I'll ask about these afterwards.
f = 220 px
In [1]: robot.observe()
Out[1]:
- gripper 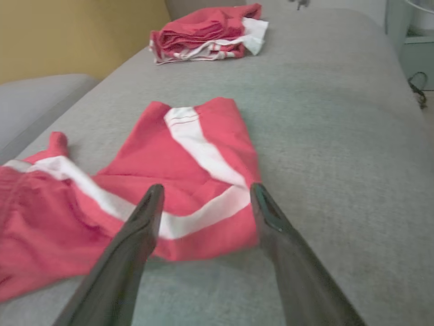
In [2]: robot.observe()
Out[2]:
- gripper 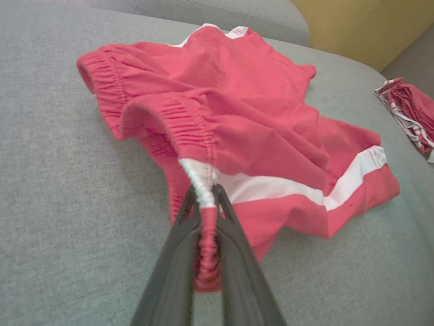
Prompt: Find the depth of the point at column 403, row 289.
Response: The camera is 21.4 centimeters from the point at column 403, row 289.

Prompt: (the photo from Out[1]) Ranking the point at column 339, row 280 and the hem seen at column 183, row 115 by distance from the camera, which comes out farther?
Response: That would be the hem seen at column 183, row 115.

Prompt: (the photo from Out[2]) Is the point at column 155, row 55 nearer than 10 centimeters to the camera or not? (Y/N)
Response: N

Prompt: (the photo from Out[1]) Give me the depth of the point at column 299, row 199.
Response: Around 14.3 centimeters.

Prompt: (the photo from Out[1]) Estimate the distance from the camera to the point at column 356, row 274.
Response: I'd say 11.2 centimeters.

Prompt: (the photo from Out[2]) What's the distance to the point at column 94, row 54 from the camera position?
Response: Roughly 14.1 centimeters.

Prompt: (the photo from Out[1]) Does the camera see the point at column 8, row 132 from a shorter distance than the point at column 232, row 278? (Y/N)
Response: N

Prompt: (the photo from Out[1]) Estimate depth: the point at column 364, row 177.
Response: About 15.0 centimeters from the camera.

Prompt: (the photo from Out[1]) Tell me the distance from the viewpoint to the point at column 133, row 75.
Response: That's 35.5 centimeters.

